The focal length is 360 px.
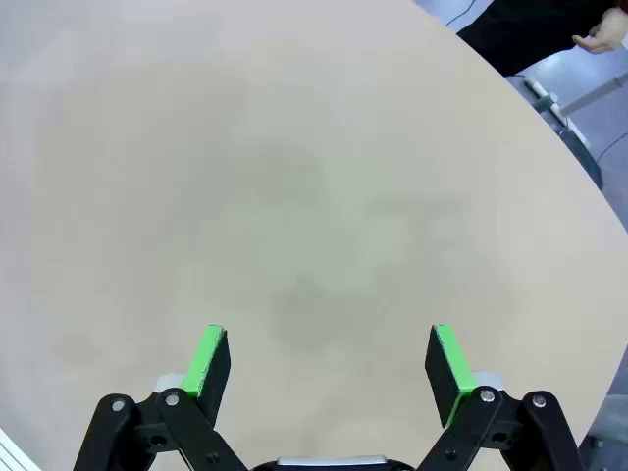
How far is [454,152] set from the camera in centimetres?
29.8

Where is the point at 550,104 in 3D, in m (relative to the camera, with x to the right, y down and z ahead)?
(1.072, -0.633, 1.284)

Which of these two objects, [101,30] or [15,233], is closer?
[15,233]

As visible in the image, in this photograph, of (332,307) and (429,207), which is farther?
(429,207)

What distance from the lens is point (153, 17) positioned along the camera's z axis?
0.265m

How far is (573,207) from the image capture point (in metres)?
0.323

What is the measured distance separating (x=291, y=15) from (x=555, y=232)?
0.341 metres

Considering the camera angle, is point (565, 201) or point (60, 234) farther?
point (565, 201)

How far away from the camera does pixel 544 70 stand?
4.759 feet

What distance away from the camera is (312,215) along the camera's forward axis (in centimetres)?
26.9

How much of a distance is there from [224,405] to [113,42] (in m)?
0.331

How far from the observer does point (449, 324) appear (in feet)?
0.915

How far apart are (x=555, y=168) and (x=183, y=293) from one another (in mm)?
388

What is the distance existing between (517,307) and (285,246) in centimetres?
22.1

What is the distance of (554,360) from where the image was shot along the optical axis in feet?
0.970

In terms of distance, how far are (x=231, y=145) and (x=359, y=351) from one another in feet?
0.613

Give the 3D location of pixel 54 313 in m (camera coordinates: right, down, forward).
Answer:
(-0.207, 0.055, 0.225)

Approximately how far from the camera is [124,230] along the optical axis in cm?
24.3

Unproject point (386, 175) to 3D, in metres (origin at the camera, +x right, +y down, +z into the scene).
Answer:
(0.058, -0.056, 0.283)

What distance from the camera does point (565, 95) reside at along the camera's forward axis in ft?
4.760

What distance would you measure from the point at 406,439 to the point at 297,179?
0.759 feet
